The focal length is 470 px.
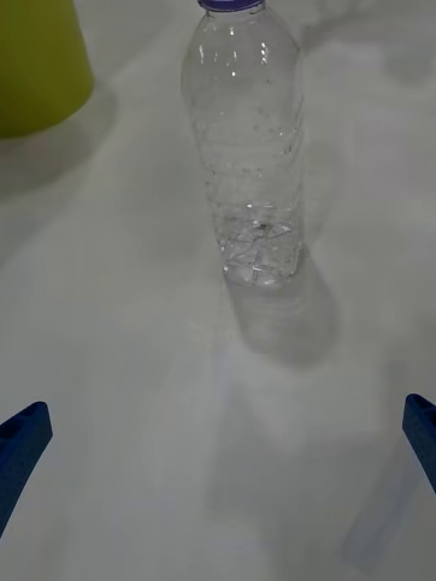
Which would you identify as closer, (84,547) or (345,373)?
(84,547)

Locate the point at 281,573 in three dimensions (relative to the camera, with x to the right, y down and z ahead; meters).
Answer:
(0.032, 0.143, 0.240)

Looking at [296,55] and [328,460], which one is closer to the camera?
[296,55]

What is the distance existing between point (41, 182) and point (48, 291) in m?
0.135

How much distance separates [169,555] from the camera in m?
0.252

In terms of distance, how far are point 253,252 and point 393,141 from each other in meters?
0.200

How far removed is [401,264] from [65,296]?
251 mm

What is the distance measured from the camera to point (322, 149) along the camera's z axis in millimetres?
421

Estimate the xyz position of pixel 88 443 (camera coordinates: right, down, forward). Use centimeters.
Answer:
(-7.9, 9.4, 29.4)

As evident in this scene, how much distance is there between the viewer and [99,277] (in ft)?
1.214

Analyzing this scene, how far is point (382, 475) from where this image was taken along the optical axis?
25.9cm

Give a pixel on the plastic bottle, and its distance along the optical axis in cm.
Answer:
(251, 134), 23.6 cm

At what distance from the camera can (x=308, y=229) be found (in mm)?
369

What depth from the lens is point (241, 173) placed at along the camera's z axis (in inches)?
10.12

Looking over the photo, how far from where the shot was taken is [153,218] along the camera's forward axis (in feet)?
1.310

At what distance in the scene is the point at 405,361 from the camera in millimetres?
295

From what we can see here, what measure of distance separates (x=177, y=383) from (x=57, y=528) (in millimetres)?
105

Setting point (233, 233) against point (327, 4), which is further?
point (327, 4)

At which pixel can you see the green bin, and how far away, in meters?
[4, 12], 0.402 meters
